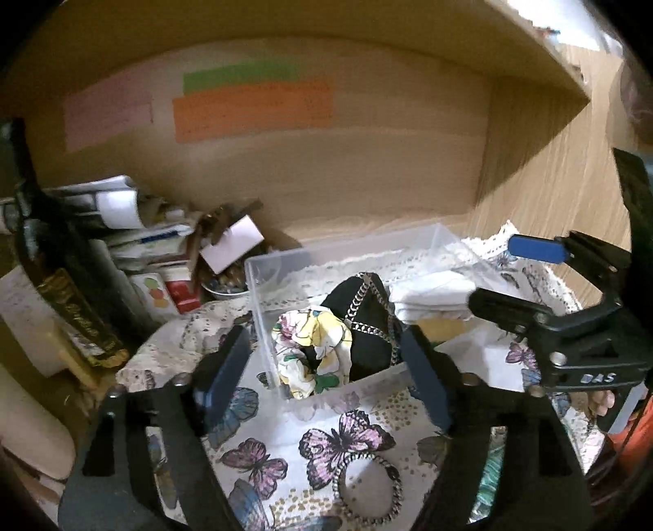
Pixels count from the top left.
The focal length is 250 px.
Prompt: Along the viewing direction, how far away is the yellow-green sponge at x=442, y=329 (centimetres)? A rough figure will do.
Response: About 23 cm.

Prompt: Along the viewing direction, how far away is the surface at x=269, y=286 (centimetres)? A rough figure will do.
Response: About 28 cm.

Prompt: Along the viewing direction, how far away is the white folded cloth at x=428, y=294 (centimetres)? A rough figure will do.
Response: About 24 cm.

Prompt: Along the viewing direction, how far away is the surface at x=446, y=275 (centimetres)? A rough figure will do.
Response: About 25 cm.

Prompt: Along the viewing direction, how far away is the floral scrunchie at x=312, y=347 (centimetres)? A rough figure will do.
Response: About 19 cm.

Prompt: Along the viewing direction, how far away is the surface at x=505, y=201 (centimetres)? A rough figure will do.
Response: About 37 cm.

